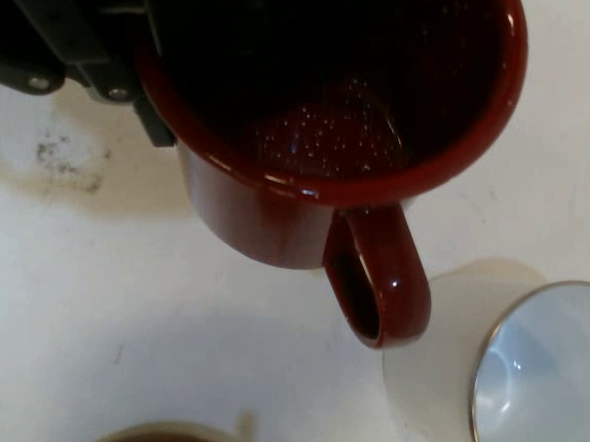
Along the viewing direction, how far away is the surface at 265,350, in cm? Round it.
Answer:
34
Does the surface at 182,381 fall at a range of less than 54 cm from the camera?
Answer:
Yes.
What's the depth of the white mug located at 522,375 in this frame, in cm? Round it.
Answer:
37
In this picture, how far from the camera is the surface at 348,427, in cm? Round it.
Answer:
36
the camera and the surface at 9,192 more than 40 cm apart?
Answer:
No.
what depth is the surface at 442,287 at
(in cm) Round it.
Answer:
35
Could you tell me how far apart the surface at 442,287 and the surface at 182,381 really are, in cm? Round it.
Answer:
15
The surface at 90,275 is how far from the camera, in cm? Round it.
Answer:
32
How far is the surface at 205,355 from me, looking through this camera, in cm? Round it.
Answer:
33
